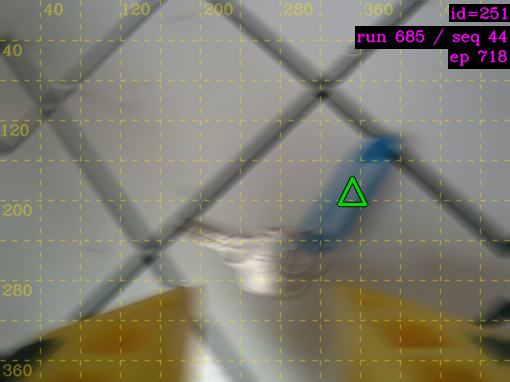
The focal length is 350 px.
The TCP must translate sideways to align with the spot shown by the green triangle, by 3.5 centimeters right.
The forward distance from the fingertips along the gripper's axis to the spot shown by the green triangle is 4.8 centimeters.
